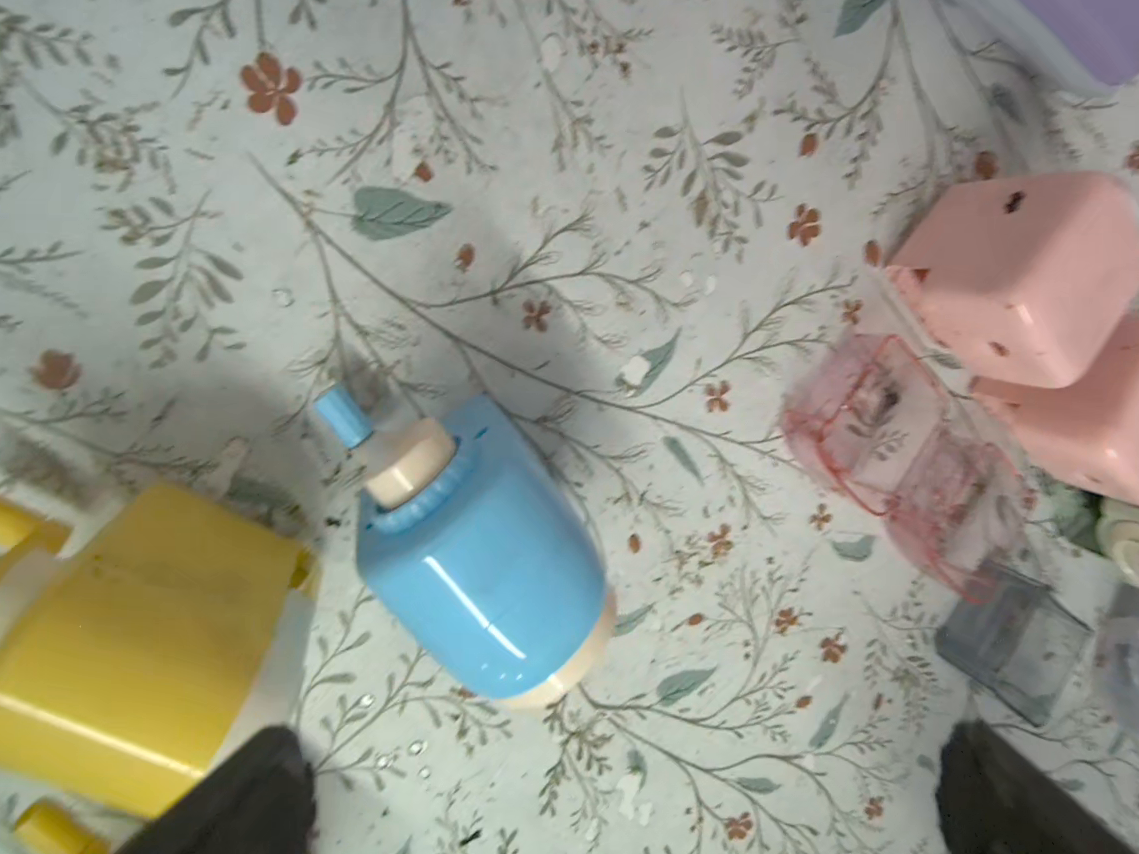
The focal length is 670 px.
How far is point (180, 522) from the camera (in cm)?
19.9
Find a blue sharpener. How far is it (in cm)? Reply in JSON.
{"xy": [485, 554], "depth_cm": 17.4}
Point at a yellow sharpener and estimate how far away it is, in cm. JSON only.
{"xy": [112, 628], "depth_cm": 15.4}
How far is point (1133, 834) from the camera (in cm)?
46.7
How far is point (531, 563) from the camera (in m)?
0.18
